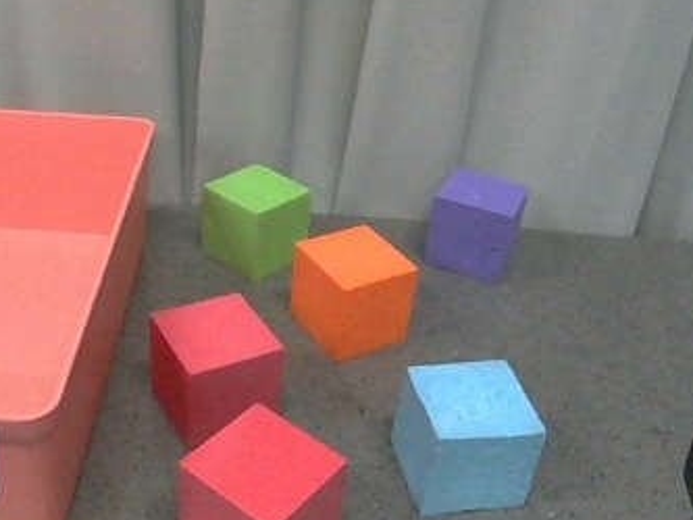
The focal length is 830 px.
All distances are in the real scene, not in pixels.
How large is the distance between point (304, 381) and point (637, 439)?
210mm

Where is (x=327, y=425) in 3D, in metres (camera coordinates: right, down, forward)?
(-0.012, 0.101, 0.508)

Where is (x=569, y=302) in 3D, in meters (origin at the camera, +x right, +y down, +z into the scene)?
(0.169, 0.033, 0.660)

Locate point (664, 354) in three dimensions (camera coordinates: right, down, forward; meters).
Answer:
(0.225, 0.068, 0.616)

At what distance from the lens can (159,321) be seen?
478 millimetres

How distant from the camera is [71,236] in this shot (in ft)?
2.15

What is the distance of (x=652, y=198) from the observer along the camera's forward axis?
2.513 feet

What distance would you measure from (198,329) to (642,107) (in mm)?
424

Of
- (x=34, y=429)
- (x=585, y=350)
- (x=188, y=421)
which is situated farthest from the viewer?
(x=585, y=350)

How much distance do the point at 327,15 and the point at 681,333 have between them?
0.36 metres

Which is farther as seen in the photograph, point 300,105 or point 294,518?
point 300,105

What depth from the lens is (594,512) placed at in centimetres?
47.6

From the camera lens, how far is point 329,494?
402mm

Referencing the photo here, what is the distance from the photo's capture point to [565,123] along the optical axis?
2.300 ft

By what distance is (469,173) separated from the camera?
2.257 ft

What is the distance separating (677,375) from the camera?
1.954ft

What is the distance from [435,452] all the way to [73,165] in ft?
1.20

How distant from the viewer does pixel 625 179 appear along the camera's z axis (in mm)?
737

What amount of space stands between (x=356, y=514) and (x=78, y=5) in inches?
17.22

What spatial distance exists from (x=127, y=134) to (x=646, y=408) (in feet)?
1.35

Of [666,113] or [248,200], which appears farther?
[666,113]

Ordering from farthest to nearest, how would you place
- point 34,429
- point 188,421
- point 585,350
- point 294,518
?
1. point 585,350
2. point 188,421
3. point 294,518
4. point 34,429

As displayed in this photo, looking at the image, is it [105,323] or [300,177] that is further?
[300,177]
